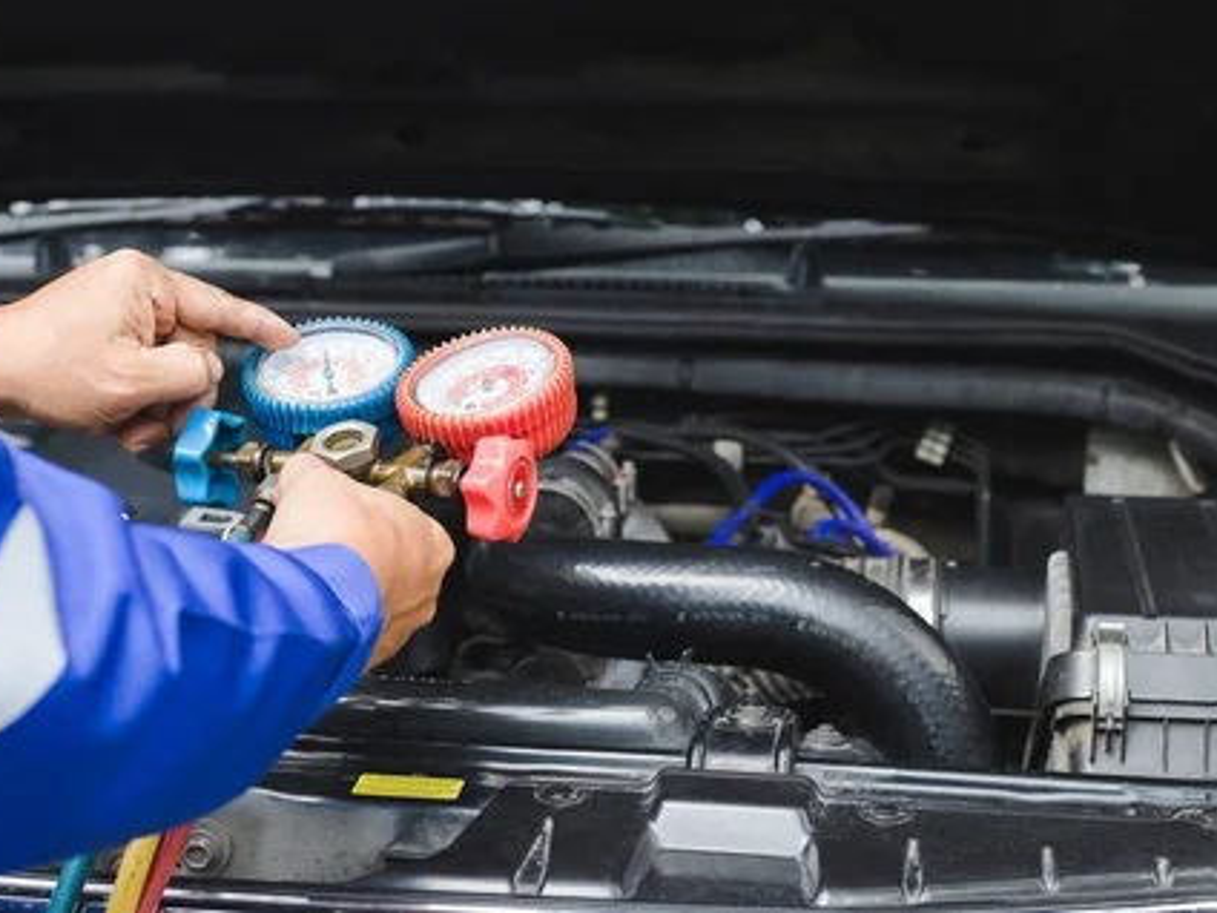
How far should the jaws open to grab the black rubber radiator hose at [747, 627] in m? 0.06 metres
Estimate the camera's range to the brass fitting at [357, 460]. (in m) 1.23 metres
